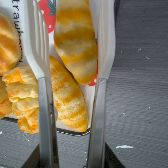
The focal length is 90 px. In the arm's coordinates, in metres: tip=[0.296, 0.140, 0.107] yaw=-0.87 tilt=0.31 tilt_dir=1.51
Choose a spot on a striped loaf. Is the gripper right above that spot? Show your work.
Striped loaf: pixel (75, 41)
Spot straight below the gripper: (80, 109)
Gap right in the picture ~ -0.006 m
Gap up in the picture ~ 0.094 m
Picture right, in the arm's axes = (cos(yaw), sin(yaw)) = (cos(-0.87), sin(-0.87)) = (0.645, -0.764)
Picture up, in the arm's axes = (-sin(yaw), cos(yaw)) = (0.764, 0.645)
Move = gap right * picture right + gap up * picture up = -0.006 * (0.645, -0.764) + 0.094 * (0.764, 0.645) = (0.068, 0.065) m
Goal = tip + move = (0.296, 0.140) + (0.068, 0.065) = (0.364, 0.205) m
Distance to move = sqrt(0.068**2 + 0.065**2) = 0.094 m
Lined up (within 0.02 m)? 0.094 >= 0.02, so no
